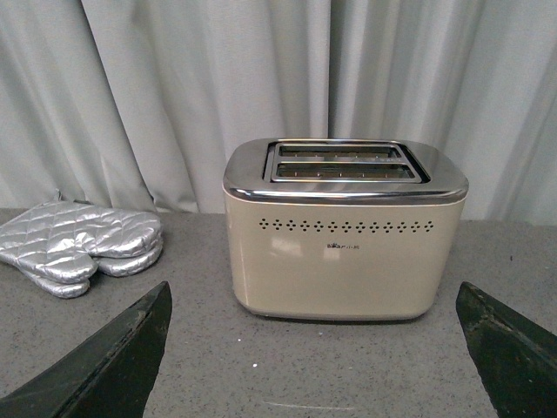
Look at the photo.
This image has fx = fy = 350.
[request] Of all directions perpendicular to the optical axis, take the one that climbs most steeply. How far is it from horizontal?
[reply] 59 degrees
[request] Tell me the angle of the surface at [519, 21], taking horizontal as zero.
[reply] 88 degrees
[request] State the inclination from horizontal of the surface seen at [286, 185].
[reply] 4 degrees
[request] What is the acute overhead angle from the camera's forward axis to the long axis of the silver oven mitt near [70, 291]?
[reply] 82 degrees
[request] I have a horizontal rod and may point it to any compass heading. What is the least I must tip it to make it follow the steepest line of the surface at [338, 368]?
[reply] 0 degrees
